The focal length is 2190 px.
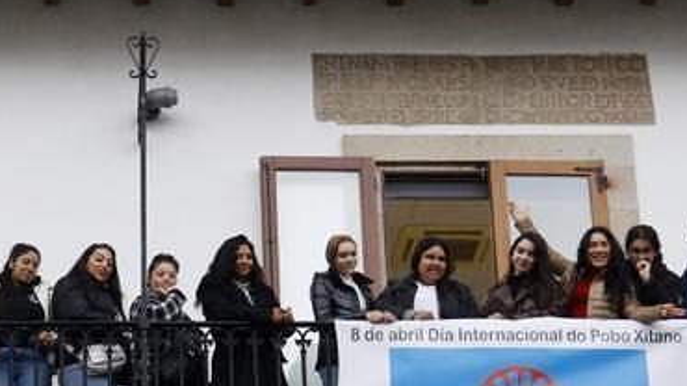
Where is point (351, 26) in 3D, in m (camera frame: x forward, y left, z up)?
(13.88, -0.05, 1.05)

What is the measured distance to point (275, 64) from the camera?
13.7 meters

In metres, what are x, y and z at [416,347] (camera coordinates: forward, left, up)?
(11.60, -0.39, -0.82)

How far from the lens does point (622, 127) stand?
1370 cm

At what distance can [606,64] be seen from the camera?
13.9 meters

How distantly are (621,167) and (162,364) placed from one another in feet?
11.1

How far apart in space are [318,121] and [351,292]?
1.69 meters

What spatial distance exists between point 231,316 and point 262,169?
65.3 inches

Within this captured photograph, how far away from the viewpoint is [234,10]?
1388 centimetres

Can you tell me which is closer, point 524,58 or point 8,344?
point 8,344

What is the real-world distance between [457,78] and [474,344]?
2.62 meters

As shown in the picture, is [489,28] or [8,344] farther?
[489,28]

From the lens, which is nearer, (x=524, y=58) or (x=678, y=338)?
(x=678, y=338)

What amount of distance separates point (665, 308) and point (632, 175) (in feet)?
6.09

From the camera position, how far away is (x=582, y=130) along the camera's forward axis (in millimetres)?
13637

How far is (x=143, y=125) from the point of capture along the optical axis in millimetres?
12662

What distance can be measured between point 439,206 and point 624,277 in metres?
1.81

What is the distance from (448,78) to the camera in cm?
1376

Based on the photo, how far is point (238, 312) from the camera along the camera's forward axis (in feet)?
38.7

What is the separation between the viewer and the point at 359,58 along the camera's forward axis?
13770 millimetres

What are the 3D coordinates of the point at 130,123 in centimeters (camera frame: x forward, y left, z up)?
(1339, 130, 43)
